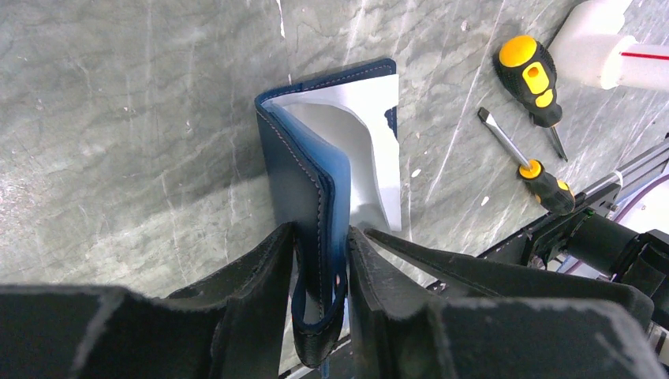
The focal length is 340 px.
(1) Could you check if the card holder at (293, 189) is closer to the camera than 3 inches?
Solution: no
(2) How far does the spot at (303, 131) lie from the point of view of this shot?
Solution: 5.1 inches
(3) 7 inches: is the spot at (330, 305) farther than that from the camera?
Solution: no
